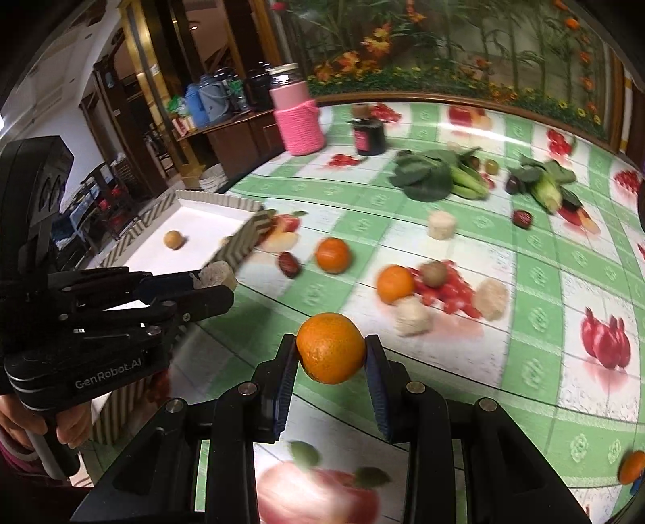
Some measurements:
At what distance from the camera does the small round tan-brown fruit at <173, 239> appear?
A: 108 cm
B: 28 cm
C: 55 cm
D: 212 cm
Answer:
B
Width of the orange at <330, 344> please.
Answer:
3 cm
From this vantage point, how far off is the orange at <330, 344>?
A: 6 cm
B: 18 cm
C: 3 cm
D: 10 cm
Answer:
D
